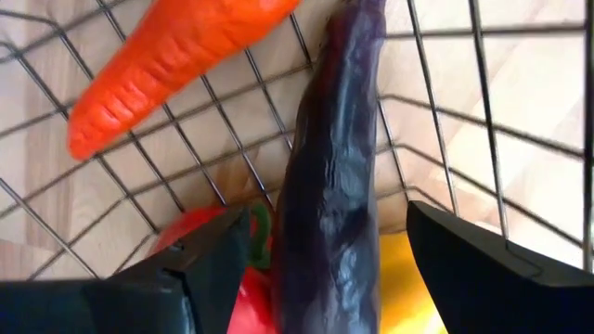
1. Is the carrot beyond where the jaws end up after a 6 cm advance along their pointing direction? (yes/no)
no
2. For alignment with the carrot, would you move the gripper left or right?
left
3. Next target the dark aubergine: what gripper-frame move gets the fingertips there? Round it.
right 0 cm, then up 1 cm, then forward 0 cm
